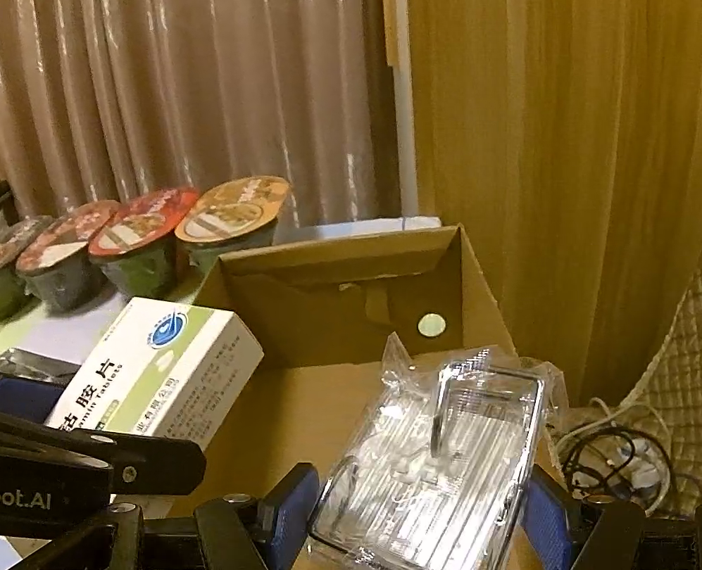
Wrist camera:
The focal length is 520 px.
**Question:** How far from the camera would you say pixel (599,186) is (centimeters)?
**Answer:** Depth: 72.2 cm.

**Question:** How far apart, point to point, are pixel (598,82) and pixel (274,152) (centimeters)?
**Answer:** That's roughly 108.9 cm.

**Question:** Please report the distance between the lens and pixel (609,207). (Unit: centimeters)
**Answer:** The depth is 73.9 cm.

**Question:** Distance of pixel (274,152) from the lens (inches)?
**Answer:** 61.7 in from the camera.

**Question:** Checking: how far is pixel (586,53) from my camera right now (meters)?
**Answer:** It's about 0.627 m away.

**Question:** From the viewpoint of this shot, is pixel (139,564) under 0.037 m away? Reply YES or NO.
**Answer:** NO

